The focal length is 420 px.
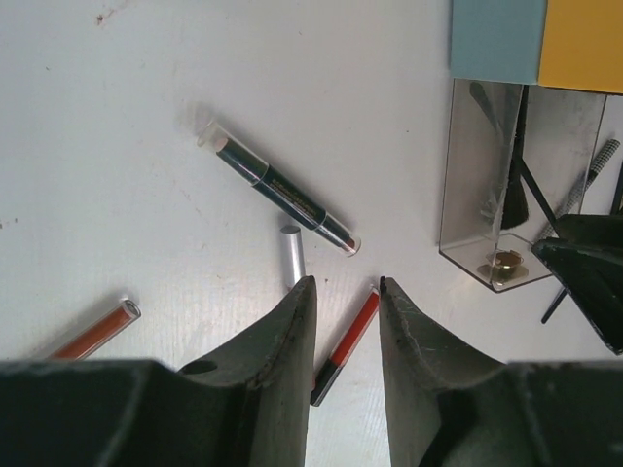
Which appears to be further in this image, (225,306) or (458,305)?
(458,305)

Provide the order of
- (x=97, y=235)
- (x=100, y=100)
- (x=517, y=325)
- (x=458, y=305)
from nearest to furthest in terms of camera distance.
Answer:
(x=100, y=100)
(x=97, y=235)
(x=458, y=305)
(x=517, y=325)

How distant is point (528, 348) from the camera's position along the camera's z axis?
42.9 cm

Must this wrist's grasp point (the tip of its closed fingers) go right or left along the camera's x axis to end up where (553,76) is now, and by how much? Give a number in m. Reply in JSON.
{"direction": "right", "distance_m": 0.107}

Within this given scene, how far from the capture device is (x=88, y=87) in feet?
0.683

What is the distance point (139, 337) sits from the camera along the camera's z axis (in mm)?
264

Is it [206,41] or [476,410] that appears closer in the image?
[476,410]

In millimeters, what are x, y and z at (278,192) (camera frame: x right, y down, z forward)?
(-18, -24, 246)

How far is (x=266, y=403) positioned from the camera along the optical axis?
6.1 centimetres

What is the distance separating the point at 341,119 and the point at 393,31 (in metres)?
0.061

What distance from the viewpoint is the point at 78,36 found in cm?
20.0

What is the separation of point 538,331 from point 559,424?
1.525 ft

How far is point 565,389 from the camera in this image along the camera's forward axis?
0.031 m

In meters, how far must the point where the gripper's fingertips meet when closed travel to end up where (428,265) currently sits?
0.199

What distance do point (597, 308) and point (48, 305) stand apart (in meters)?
0.316

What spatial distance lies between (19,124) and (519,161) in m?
0.308

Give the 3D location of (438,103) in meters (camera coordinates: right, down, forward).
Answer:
(0.088, -0.089, 0.280)

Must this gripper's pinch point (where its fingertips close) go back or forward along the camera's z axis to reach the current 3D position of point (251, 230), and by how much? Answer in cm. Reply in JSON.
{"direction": "forward", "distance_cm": 11.6}

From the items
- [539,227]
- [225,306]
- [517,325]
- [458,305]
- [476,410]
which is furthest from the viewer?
[517,325]

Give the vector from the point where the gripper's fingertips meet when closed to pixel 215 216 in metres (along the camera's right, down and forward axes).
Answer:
(-0.069, -0.028, 0.105)

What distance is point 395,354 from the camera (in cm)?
8.8

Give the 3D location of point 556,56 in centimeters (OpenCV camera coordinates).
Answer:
(12.0, -8.7, 19.3)

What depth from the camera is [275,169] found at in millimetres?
246

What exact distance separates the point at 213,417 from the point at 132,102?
0.204 metres

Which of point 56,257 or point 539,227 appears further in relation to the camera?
point 539,227

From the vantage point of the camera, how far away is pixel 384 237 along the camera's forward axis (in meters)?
0.305

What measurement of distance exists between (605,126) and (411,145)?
0.211m
